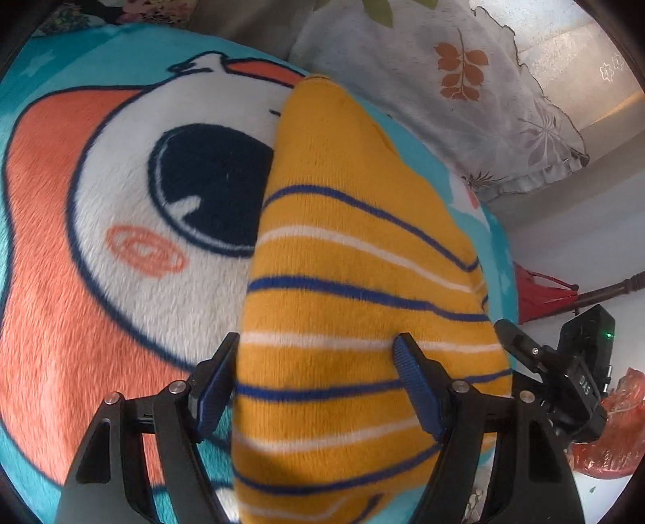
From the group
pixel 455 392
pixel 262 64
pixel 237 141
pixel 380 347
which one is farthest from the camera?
pixel 262 64

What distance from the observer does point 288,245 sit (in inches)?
4.08

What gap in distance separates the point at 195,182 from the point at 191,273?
0.055 meters

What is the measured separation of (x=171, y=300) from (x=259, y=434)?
77mm

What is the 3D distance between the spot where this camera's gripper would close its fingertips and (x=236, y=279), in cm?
5.4

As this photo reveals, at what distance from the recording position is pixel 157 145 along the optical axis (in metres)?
0.116

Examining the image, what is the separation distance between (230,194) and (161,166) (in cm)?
4.8

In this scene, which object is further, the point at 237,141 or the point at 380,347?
the point at 237,141

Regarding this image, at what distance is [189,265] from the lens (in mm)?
118

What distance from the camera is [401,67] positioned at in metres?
0.190

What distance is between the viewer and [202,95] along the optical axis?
139mm

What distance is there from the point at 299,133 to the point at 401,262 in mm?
98

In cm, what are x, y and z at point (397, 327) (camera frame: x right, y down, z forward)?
(4.1, 3.0, 12.2)

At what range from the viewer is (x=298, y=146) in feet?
0.417

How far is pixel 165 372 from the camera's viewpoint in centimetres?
9.7

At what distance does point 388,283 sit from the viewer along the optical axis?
0.412ft

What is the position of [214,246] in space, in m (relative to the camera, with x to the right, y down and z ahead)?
(-0.058, -0.013, 0.128)

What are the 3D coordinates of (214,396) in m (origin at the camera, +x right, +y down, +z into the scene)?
(-0.036, 0.044, 0.072)

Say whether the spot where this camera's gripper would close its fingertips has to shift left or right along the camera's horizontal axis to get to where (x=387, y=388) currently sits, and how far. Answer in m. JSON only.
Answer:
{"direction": "right", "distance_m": 0.033}

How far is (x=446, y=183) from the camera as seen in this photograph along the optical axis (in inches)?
12.24

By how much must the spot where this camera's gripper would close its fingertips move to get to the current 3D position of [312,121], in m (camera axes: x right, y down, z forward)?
(-0.004, -0.128, 0.006)

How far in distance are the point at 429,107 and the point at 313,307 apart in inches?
11.30

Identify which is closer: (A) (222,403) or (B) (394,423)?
(A) (222,403)

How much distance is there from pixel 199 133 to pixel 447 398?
0.638 feet

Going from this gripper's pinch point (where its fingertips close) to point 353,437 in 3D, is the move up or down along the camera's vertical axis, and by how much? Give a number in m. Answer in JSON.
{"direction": "down", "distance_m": 0.038}

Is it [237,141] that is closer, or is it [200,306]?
[200,306]

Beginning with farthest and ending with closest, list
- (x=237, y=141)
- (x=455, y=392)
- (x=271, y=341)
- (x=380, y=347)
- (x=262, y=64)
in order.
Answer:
(x=262, y=64), (x=237, y=141), (x=380, y=347), (x=271, y=341), (x=455, y=392)
